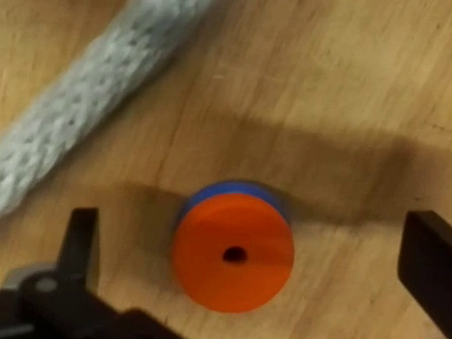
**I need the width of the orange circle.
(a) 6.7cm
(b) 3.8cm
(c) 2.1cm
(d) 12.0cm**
(b) 3.8cm

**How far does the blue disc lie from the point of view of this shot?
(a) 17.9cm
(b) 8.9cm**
(a) 17.9cm

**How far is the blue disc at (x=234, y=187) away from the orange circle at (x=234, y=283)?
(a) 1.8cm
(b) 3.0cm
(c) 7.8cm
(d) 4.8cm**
(b) 3.0cm

